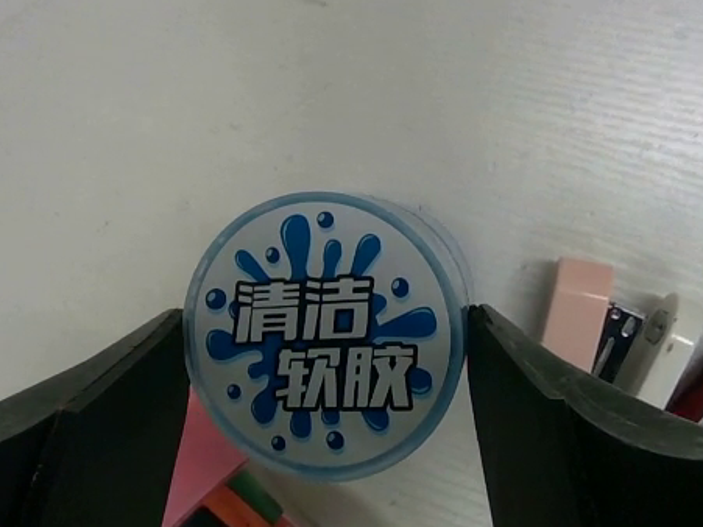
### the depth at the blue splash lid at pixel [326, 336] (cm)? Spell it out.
Fourteen centimetres

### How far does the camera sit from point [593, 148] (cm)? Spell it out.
Nineteen centimetres

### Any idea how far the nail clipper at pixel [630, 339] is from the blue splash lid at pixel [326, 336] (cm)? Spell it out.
Nine centimetres

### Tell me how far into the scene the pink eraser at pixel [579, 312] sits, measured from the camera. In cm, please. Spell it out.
Seventeen centimetres

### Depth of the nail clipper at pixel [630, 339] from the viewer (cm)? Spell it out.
Eighteen centimetres

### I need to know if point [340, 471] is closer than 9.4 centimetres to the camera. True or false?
False

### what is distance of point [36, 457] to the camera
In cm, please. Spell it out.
Seven centimetres

